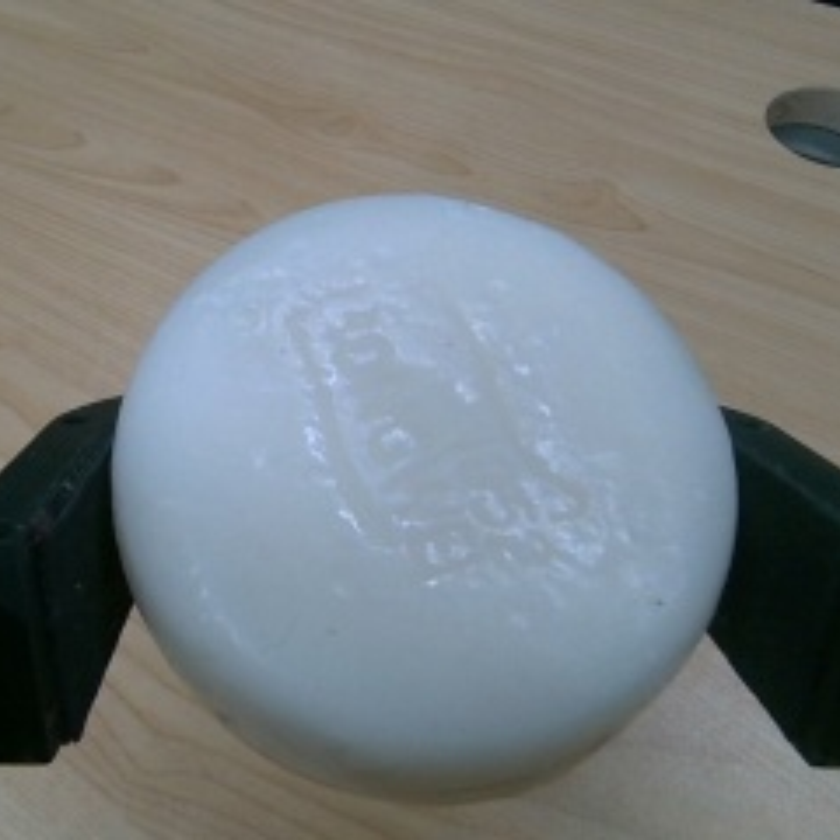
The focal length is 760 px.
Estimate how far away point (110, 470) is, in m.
0.08
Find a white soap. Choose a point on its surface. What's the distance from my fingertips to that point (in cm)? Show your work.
Where the fingertips would meet: at (398, 464), depth ≈ 11.2 cm
White soap: at (425, 481), depth ≈ 7.3 cm
Forward = object depth − fingertip depth = 7.3 − 11.2 = -3.9 cm
Right of the fingertips ≈ -0.1 cm
Down from the fingertips ≈ -0.1 cm
Total distance = √(forward² + right² + down²) = √((-3.9)² + (-0.1)² + (-0.1)²) = 3.9 cm
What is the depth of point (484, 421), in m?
0.07
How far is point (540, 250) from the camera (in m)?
0.08
